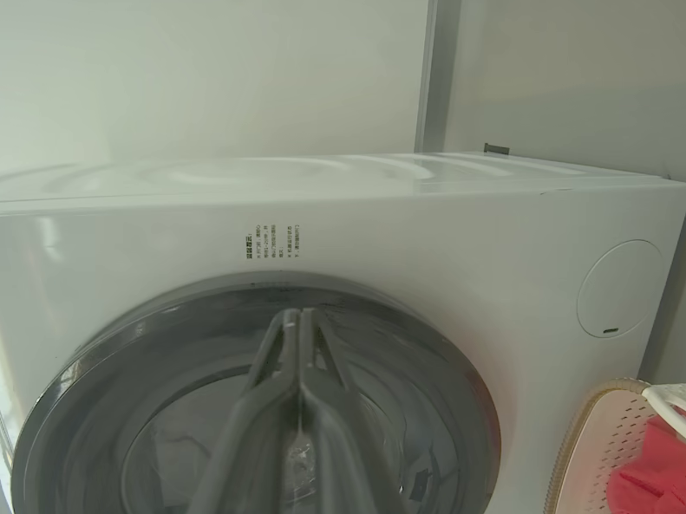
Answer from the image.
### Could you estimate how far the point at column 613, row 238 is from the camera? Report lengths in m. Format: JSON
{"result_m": 0.453}

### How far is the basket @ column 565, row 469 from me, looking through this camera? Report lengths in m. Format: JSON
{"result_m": 0.468}

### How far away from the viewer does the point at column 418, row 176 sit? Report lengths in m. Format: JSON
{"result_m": 0.503}

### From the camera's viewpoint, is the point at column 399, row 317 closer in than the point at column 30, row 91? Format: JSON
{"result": true}

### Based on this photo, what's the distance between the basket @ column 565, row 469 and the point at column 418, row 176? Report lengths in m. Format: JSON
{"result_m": 0.372}

